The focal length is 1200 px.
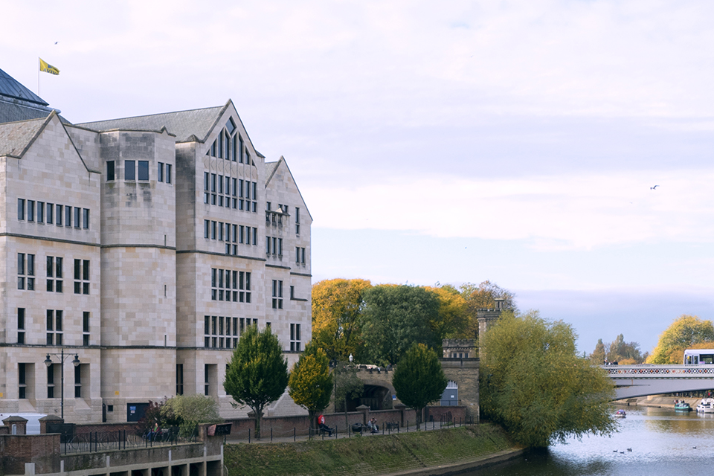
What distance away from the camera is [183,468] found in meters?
77.8

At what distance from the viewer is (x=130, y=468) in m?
71.3

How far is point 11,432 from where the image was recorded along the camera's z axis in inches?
2949

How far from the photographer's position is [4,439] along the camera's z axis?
64195 millimetres
